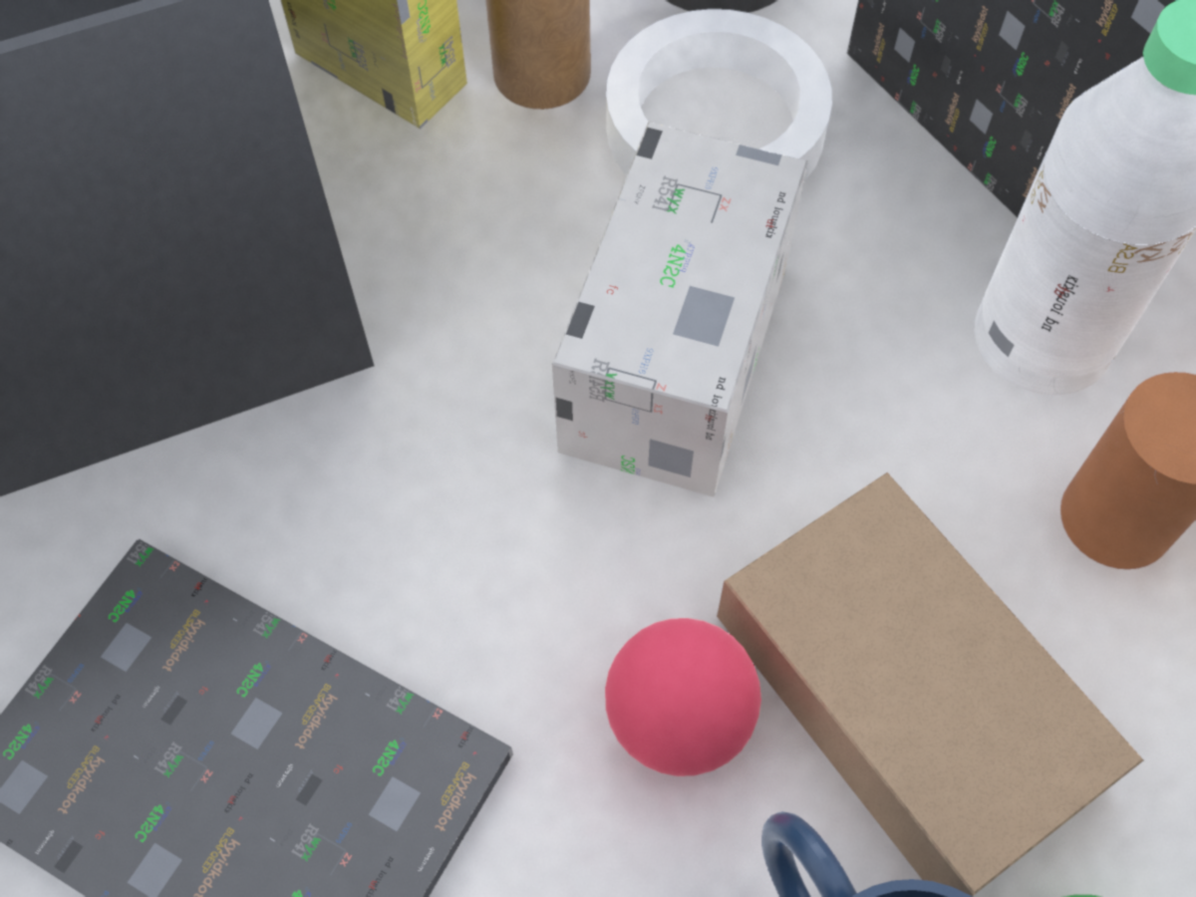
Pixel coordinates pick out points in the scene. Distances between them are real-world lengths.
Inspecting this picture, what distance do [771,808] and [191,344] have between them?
28.4 centimetres

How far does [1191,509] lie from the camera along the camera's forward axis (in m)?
0.499

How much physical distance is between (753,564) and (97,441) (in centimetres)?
27.3

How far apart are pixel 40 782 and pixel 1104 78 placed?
48.6cm

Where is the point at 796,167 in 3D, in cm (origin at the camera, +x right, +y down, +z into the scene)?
(8.1, -11.4, 55.2)

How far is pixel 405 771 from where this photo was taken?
0.499 m

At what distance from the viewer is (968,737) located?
47.7cm

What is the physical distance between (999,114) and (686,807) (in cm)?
33.1

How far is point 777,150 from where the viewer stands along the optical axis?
619mm

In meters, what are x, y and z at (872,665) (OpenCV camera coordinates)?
(0.099, 0.078, 0.489)

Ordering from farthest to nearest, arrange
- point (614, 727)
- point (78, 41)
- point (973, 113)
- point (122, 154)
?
point (973, 113) → point (614, 727) → point (122, 154) → point (78, 41)

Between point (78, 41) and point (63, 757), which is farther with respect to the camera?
point (63, 757)

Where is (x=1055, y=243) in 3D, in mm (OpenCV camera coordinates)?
(172, -77, 510)

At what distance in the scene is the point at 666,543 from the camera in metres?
0.554

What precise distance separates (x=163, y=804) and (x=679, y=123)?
384 mm

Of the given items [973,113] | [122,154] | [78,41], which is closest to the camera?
[78,41]

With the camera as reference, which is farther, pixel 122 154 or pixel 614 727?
pixel 614 727

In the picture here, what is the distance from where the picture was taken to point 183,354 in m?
0.534

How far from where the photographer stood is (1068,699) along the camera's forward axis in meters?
0.483

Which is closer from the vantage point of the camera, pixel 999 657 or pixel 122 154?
pixel 122 154

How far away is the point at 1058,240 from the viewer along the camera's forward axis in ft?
1.666

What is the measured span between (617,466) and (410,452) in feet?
0.289

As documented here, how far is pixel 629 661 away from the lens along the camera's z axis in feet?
1.579
